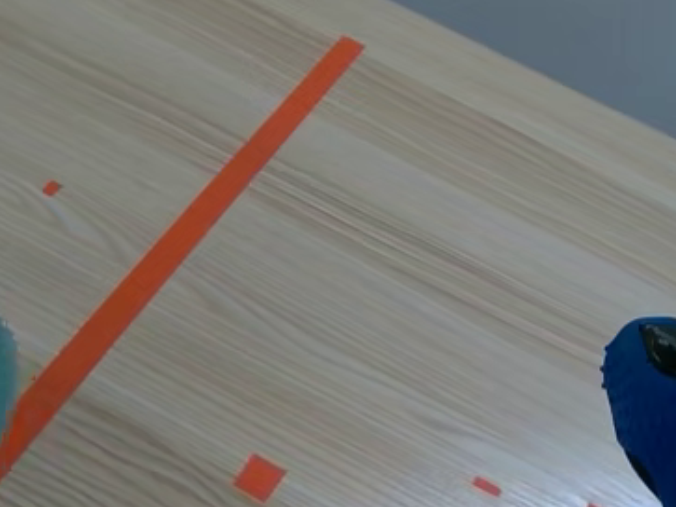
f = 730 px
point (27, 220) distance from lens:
42.7 cm.
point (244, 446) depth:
36.9 cm.
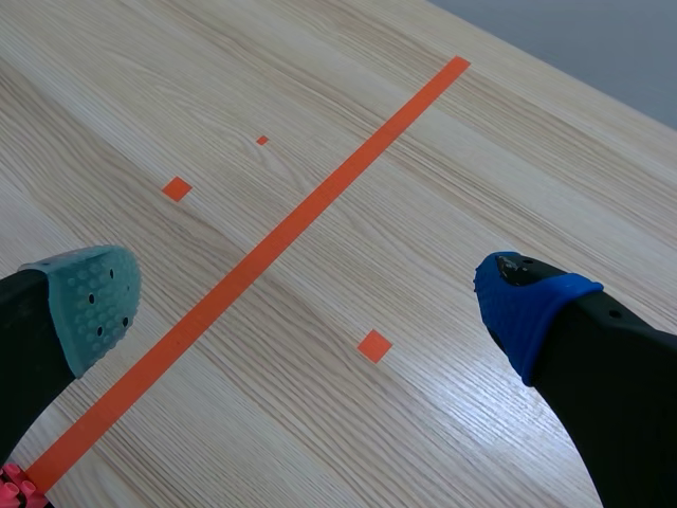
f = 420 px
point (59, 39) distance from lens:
43.1 cm.
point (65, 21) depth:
44.4 cm.
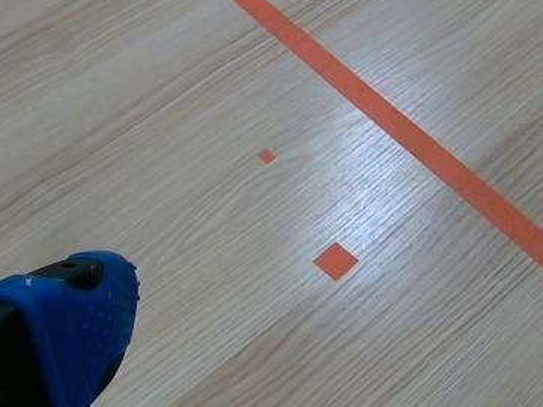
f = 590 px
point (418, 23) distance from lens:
45.4 cm.
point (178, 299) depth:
35.5 cm.
